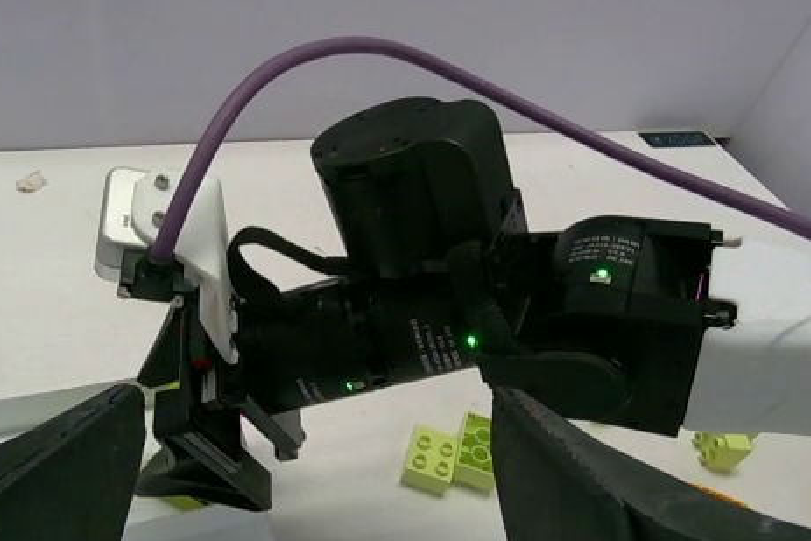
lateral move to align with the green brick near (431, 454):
Right: 7 centimeters
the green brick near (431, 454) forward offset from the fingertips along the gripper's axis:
15 centimeters
